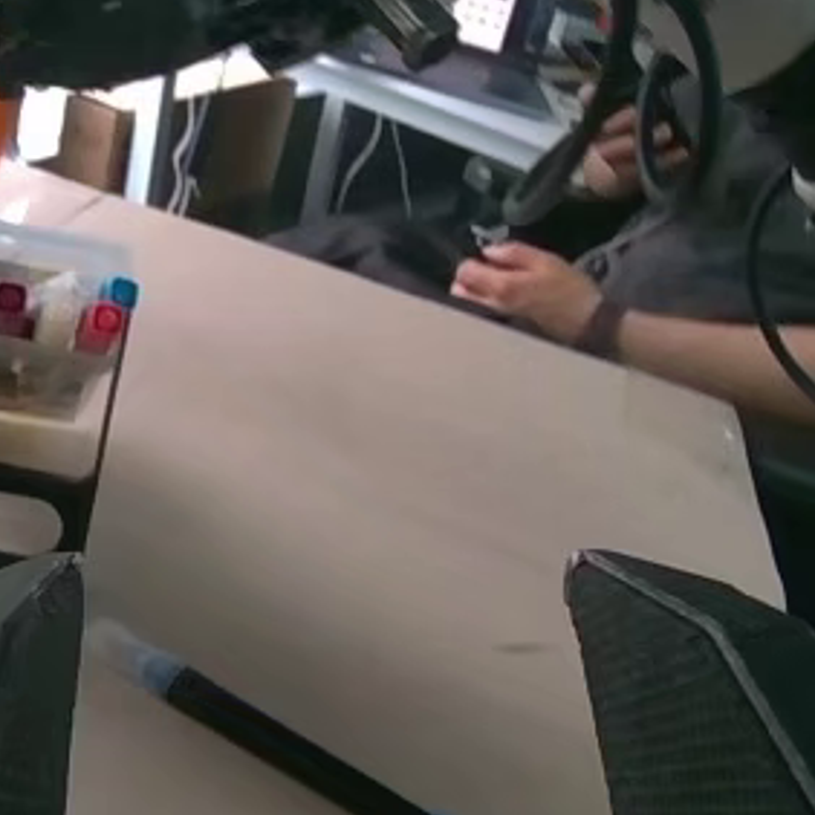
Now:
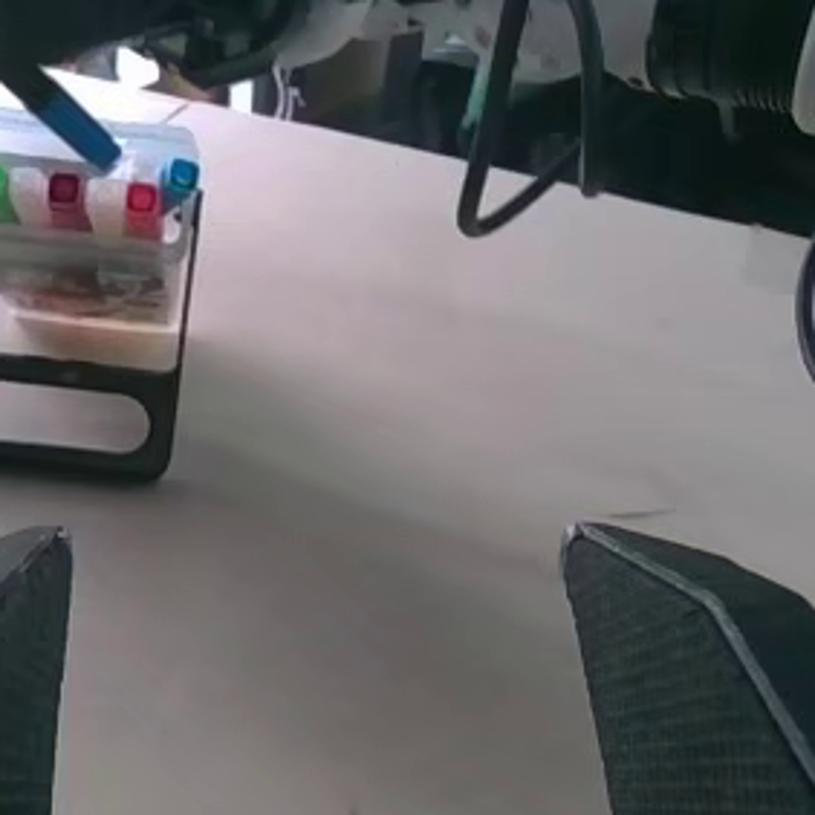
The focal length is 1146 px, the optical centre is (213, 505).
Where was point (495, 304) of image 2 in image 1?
[394, 427]
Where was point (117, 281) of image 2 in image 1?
[34, 382]
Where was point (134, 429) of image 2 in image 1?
[45, 533]
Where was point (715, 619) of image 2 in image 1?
on the gripper
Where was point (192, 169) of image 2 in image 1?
[131, 287]
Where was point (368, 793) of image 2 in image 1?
out of view
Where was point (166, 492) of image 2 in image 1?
hidden
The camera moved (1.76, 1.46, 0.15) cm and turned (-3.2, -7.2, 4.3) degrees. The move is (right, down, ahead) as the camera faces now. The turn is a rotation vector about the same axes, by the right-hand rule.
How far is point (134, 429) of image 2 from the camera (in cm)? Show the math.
Match in image 1: (45, 533)
Lens distortion: small
With the camera's turn undone = (45, 533) rotated by (3.2, 7.2, -4.3) degrees = (190, 476)
Disparity in x = 190 - 134 = 56 px
Pixels from centre = 190 - 213 = -23 px
Depth = (focal length × move right - pixels from centre × move ahead) / disparity = (1146 × 1.76 - (-23) × 0.15) / 56 = (2016.96 - (-3.45)) / 56 = 2020.41 / 56 = 36.1 cm
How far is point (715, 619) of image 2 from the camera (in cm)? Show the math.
Match in image 1: it moves with the camera, so can't triangulate
Depth by eye ≈ 7.5 cm
